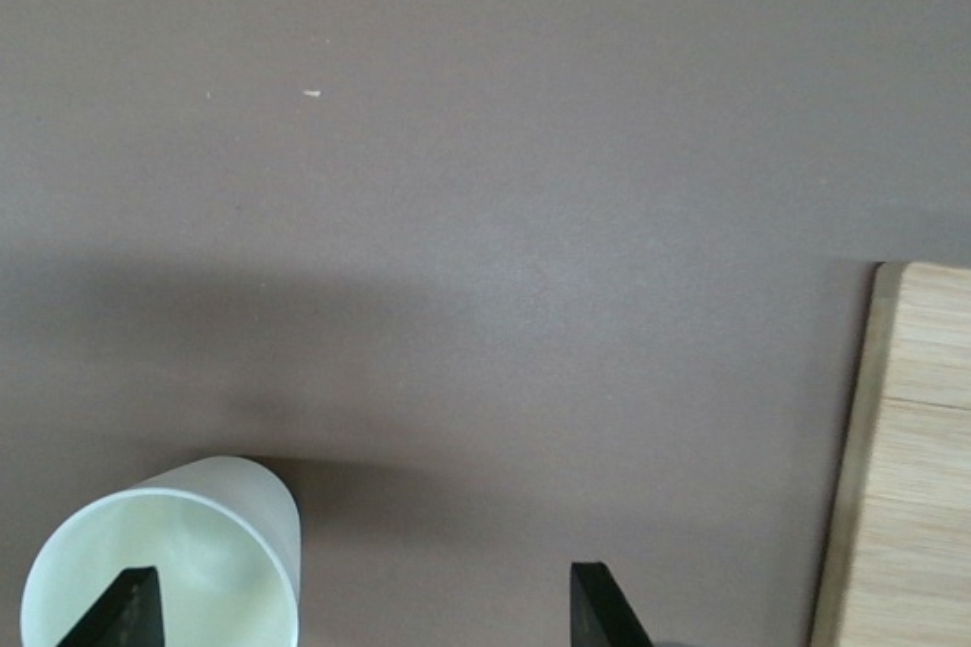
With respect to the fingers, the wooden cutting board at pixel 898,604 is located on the right.
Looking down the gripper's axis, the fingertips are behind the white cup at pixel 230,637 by 6.3 cm.
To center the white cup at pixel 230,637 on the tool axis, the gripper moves 4.9 cm left and 5.4 cm down.
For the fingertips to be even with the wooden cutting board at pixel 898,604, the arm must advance 8.9 cm.
